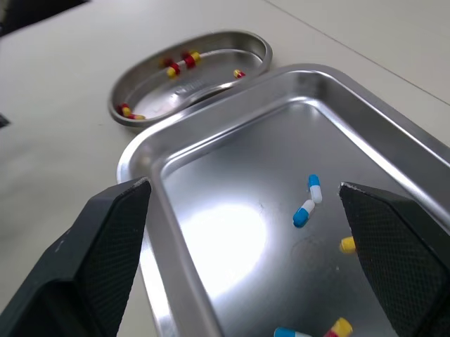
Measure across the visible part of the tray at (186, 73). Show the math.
Actual size ~ 18.7 cm
Endpoints: (109, 110), (261, 39)
Size in the image = sqrt((261 - 109)**2 + (110 - 39)**2) = 168 px
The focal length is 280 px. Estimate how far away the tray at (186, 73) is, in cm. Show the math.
Depth = focal length * actual size / size in the image = 280 * 18.7 / 168 = 31.2 cm
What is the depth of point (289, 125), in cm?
25.6
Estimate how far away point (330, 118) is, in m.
0.250
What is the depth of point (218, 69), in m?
0.333
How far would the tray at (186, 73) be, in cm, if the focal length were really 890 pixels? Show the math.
Depth = focal length * actual size / size in the image = 890 * 18.7 / 168 = 99.1 cm
